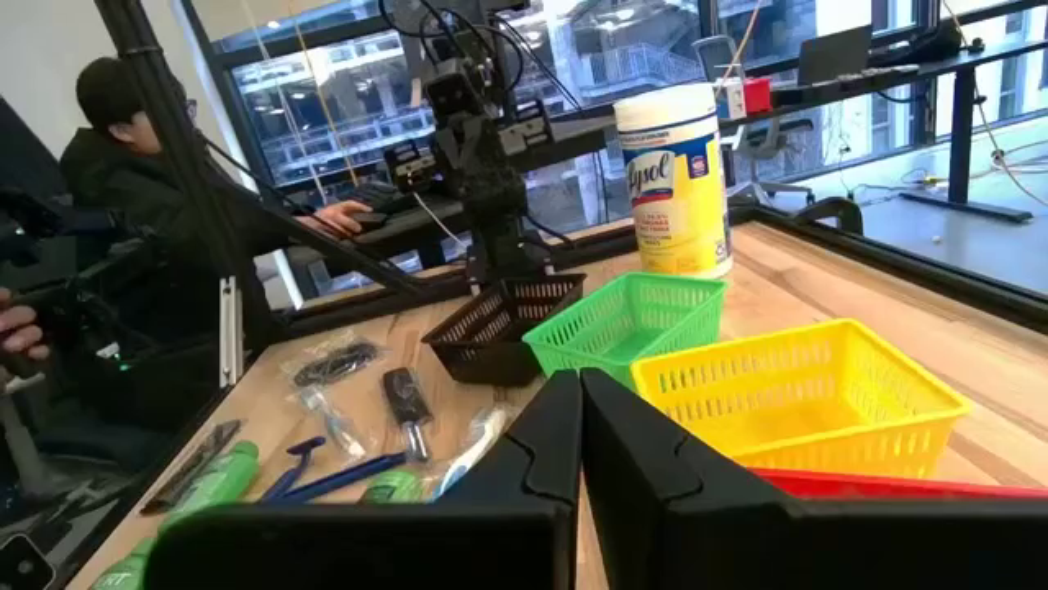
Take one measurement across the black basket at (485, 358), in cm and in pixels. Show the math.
Real size ≈ 16.8 cm
Edge pixels: (454, 376), (585, 276)
Size in pixels = √((585 - 454)² + (376 - 276)²) = 165 px
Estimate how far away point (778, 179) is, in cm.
356.4
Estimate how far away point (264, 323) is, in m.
0.730
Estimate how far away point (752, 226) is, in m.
0.738
